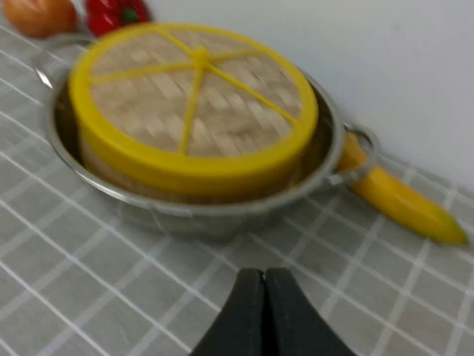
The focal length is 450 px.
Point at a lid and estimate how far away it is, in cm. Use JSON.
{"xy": [194, 103], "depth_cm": 39.4}
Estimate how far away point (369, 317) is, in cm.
38.5
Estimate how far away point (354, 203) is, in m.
0.49
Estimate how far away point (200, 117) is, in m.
0.39
